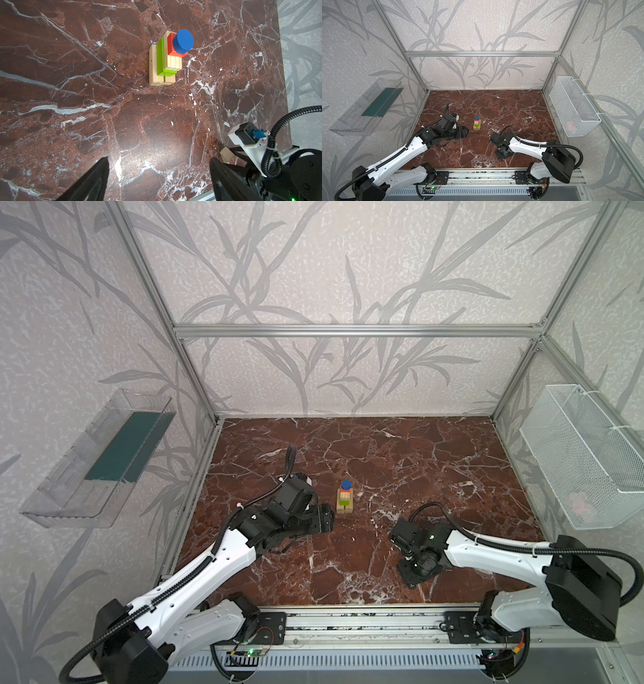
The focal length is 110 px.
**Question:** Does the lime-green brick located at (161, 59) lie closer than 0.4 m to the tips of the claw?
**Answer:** yes

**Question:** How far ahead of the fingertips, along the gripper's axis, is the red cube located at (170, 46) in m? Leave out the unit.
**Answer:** 0.139

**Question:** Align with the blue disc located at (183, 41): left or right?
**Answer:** right

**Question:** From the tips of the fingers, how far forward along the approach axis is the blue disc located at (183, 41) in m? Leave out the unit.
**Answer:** 0.128

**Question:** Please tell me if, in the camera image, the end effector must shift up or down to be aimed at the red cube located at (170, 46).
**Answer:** up

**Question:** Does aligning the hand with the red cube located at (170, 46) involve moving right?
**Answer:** yes

